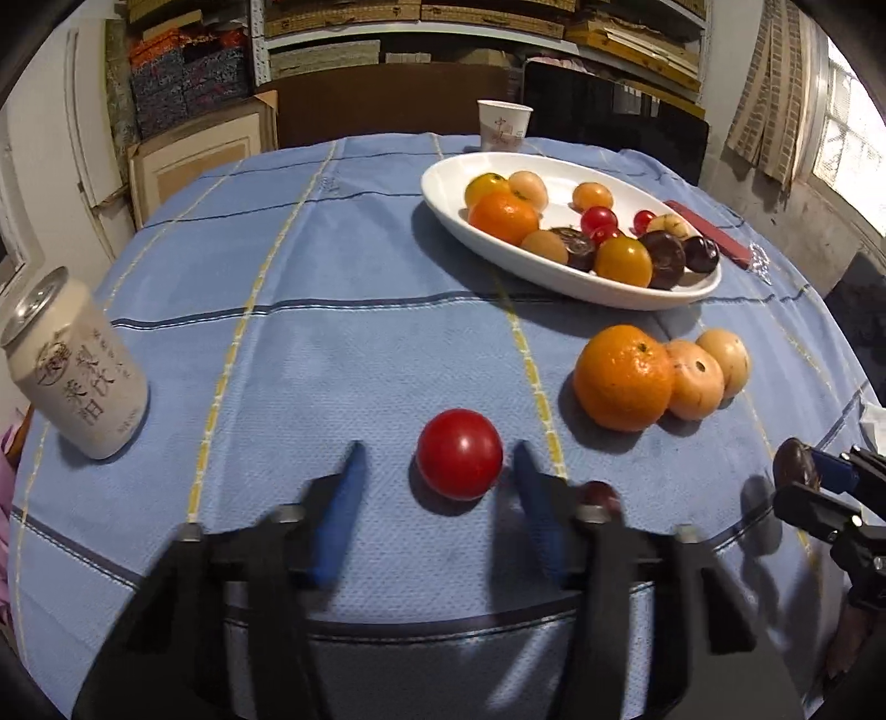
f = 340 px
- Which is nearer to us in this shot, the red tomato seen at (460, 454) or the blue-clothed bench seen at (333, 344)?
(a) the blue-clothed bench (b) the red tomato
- b
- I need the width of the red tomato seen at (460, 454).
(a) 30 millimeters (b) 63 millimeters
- a
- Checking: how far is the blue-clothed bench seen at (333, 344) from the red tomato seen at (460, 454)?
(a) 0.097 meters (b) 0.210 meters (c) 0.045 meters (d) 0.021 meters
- a
